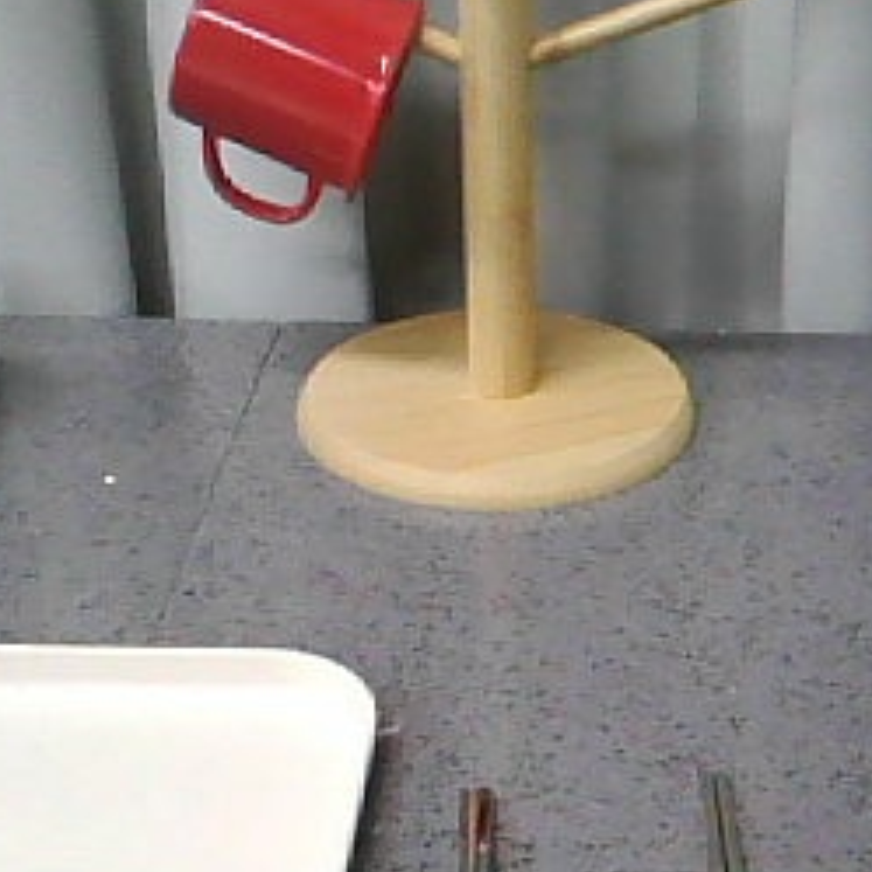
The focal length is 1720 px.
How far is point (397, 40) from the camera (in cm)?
56.9
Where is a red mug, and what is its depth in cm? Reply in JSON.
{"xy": [295, 50], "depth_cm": 56.5}
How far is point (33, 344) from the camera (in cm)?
69.4
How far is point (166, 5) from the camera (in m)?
0.672
